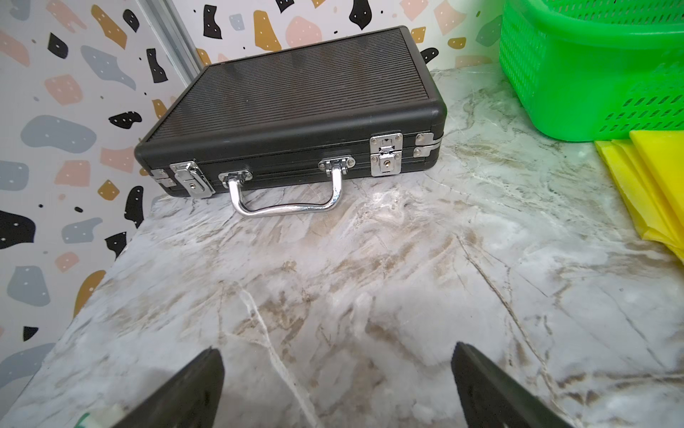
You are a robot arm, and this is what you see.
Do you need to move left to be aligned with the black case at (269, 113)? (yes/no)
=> yes
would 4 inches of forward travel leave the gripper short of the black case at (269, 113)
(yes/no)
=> yes
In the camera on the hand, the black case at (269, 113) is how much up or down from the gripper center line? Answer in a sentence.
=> Aligning the fingers with the black case at (269, 113), as seen in the wrist camera, takes a vertical move of 2.7 inches up.
